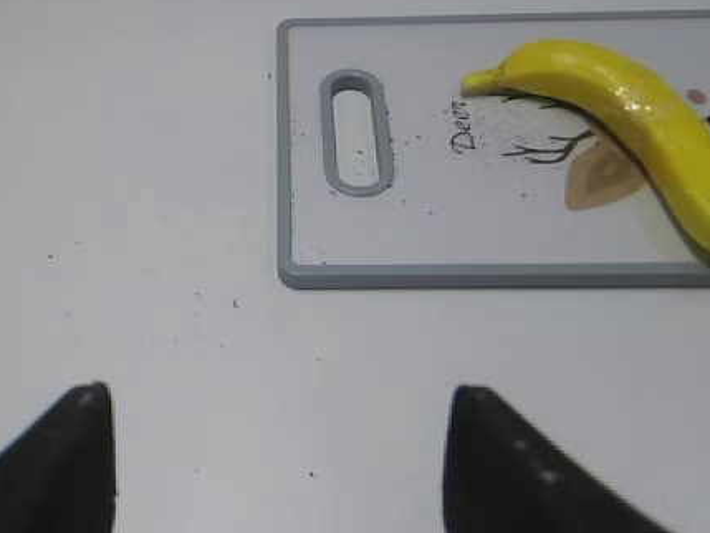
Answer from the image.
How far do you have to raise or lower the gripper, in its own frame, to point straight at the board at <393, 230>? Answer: Go 80 mm down.
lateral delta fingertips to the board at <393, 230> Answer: Approximately 65 mm right.
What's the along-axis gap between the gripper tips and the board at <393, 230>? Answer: Around 307 mm forward.
